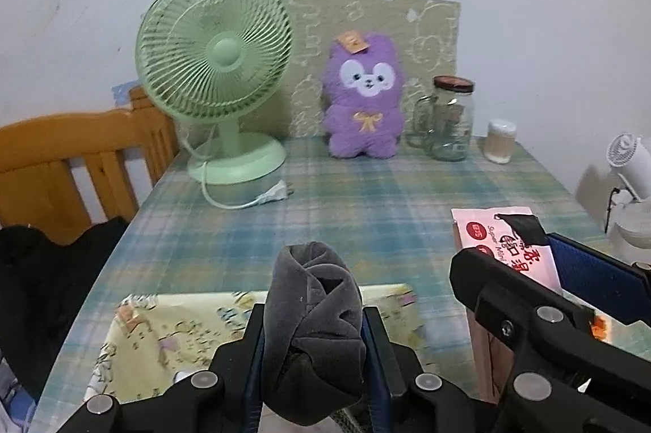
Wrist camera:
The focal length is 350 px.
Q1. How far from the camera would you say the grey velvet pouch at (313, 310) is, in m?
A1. approximately 0.099 metres

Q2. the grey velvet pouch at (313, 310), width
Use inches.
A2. approximately 1.1 inches

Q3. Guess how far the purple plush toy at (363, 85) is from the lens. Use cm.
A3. approximately 53.1 centimetres

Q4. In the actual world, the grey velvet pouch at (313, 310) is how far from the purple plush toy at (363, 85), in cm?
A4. approximately 50.6 centimetres

